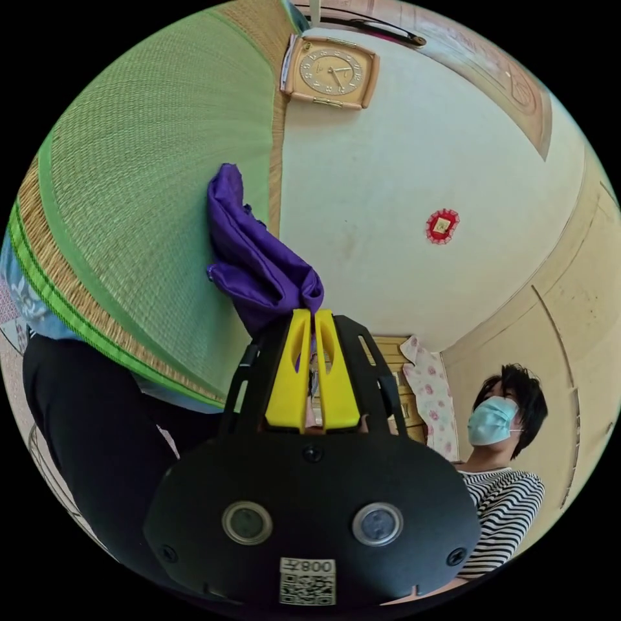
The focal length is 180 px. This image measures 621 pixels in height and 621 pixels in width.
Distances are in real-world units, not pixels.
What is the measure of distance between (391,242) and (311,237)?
0.54 meters

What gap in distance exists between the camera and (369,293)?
1541 mm

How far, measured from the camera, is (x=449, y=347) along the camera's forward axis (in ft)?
8.28

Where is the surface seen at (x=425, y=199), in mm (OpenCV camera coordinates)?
(675, -686, 819)

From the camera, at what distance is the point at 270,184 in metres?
0.64

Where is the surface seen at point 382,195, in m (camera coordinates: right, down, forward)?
(0.396, -0.674, 0.842)

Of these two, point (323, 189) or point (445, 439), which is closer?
point (323, 189)

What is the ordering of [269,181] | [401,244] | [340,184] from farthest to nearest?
[401,244] → [340,184] → [269,181]

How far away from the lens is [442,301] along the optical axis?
1.59m

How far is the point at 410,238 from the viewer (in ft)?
3.47

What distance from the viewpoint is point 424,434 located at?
4.760ft

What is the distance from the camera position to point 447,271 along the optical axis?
1262 mm

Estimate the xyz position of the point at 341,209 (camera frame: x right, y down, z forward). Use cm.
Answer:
(16.9, -61.1, 93.6)

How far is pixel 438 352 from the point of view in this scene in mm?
2697

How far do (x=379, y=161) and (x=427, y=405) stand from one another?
2.17m

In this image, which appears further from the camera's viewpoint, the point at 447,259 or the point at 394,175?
the point at 447,259

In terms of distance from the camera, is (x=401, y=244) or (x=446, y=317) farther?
(x=446, y=317)

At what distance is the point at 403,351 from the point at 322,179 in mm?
1942

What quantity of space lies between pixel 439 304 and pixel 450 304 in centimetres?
15.9

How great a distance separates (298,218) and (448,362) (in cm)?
315.5

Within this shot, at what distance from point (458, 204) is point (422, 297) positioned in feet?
3.09

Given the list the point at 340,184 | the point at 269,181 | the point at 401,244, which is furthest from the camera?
the point at 401,244

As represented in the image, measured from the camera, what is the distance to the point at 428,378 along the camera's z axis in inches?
70.89
